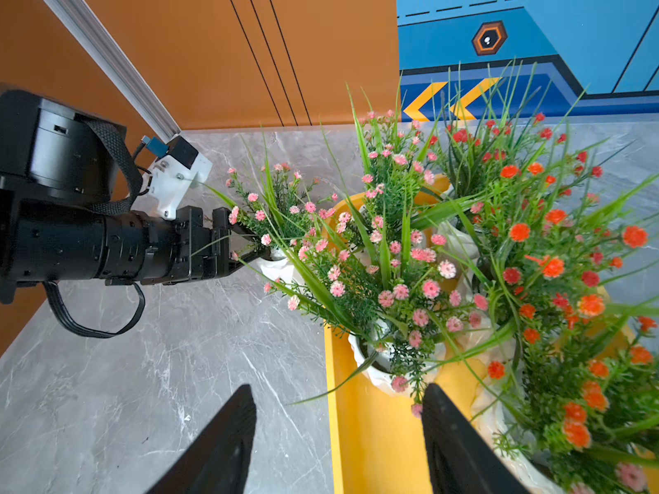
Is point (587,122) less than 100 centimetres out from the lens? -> yes
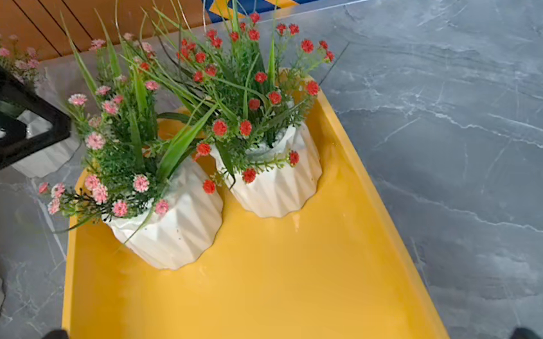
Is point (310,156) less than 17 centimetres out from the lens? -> no
